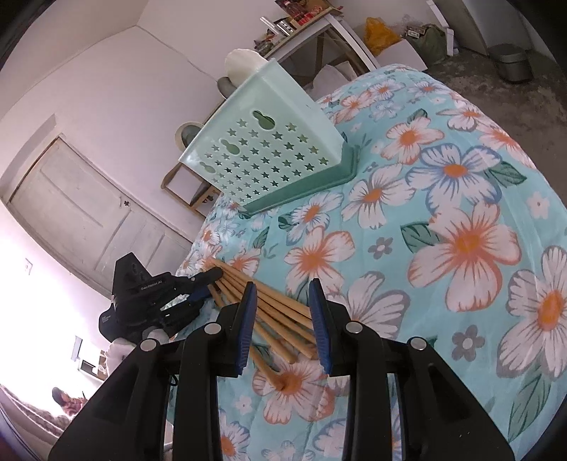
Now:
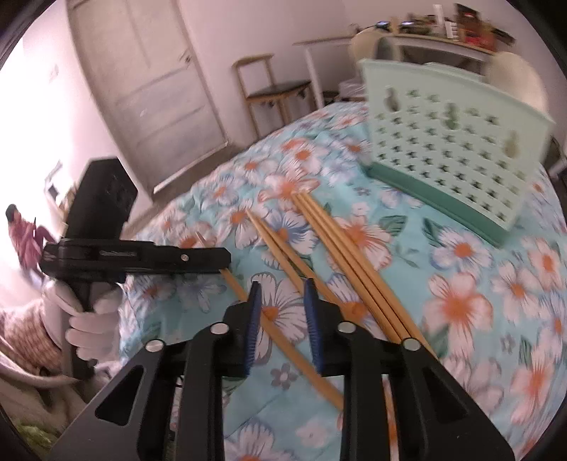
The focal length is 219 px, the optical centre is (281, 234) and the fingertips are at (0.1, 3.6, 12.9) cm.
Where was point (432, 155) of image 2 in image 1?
[252, 174]
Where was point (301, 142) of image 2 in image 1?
[207, 227]
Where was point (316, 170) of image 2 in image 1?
[217, 239]
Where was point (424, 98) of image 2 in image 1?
[212, 151]
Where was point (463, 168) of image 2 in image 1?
[270, 163]
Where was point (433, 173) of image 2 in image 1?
[265, 183]
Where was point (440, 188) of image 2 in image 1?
[279, 187]
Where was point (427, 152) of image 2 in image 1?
[249, 175]
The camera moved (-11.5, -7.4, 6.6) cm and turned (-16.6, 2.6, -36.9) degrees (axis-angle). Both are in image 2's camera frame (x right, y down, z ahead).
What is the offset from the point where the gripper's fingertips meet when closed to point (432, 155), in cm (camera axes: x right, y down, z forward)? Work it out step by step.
Match in image 1: (252, 174)
Lens distortion: too large to triangulate
Depth ≈ 16.1 cm
Right of the camera ≈ 14.4 cm
Down from the camera ≈ -7.5 cm
From the fingertips = (right, down, depth) - fingertips = (14.4, -7.5, 16.1) - (0.1, 3.6, 12.9) = (14.3, -11.1, 3.2) cm
Between the fingers? no
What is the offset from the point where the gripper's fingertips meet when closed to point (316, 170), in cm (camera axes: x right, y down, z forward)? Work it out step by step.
Match in image 1: (217, 239)
Lens distortion: small
With the camera's turn undone = (217, 239) rotated by (16.6, -2.6, 36.9) degrees = (234, 131)
Parallax in x = 234 - 316 = -82 px
Pixels from centre = 234 - 281 = -47 px
Depth = (focal length * move right - pixels from centre * move ahead) / parallax = (219 * (-11.5) - (-47) * 6.6) / (-82) = (-2518.5 - (-310.2)) / (-82) = -2208.3 / (-82) = 26.9 cm
Right of the camera ≈ 4.5 cm
Down from the camera ≈ -8.3 cm
From the fingertips = (right, down, depth) - fingertips = (4.5, -8.3, 26.9) - (0.1, 3.6, 12.9) = (4.4, -11.9, 14.0) cm
Between the fingers? no
